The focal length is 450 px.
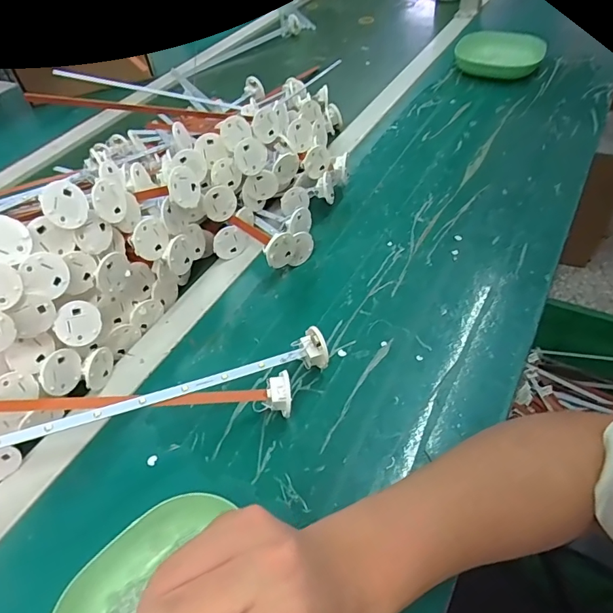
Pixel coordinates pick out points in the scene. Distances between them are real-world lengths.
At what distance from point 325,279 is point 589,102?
474 mm

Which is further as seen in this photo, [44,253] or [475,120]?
[475,120]

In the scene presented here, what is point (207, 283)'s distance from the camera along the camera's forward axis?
1.635 ft

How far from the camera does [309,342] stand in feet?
1.322

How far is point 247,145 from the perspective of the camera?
0.488 metres

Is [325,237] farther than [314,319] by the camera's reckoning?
Yes

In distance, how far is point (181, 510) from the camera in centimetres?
32.1

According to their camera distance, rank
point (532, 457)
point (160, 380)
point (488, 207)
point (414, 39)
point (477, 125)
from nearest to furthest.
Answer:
point (532, 457)
point (160, 380)
point (488, 207)
point (477, 125)
point (414, 39)

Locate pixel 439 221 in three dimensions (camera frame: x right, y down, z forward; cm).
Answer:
(15.4, -9.9, 52.8)

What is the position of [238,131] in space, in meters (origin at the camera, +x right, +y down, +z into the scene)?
(-0.075, -0.193, 0.501)

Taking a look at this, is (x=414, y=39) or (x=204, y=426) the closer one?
(x=204, y=426)

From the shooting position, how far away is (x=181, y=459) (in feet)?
1.221

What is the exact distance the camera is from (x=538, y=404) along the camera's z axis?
0.876m

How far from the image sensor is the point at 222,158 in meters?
0.508

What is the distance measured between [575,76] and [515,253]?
0.380m

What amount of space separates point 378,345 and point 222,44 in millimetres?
789

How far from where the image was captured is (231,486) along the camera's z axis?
1.168ft

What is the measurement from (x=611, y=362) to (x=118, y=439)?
924 millimetres

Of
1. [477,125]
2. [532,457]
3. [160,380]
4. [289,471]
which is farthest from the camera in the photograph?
[477,125]

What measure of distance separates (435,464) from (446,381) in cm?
13.7

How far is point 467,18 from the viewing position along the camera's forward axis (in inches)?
34.01

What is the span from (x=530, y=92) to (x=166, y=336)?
0.629 m

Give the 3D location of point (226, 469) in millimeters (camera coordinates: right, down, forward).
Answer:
(-64, 131, 366)
